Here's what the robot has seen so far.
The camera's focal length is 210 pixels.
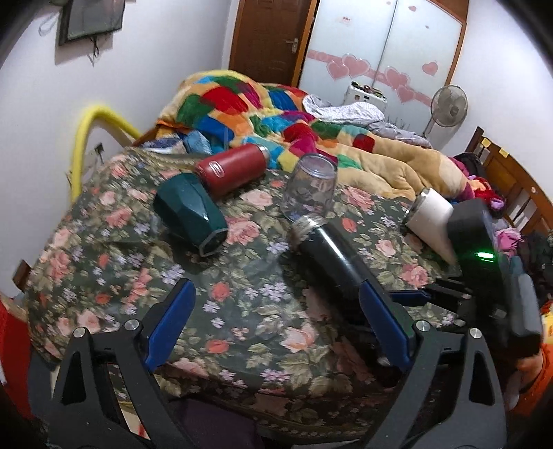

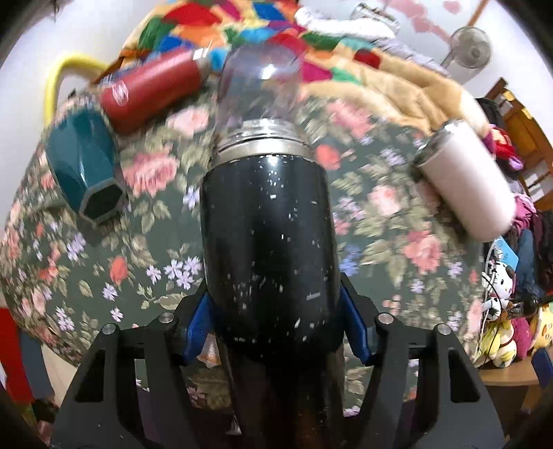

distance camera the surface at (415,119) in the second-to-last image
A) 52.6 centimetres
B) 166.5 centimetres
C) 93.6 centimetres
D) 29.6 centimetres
B
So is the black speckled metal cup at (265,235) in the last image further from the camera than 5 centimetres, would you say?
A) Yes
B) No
A
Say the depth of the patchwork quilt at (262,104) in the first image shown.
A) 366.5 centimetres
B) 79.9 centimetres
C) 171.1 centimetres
B
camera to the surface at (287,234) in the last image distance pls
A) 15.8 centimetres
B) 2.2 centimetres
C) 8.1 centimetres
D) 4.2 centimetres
C
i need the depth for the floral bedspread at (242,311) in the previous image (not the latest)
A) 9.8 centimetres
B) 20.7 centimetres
B
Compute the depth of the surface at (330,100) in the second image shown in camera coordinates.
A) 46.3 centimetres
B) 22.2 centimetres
B
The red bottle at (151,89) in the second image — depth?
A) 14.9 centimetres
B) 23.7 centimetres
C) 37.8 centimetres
A
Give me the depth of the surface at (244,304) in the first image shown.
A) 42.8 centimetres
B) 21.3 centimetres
B
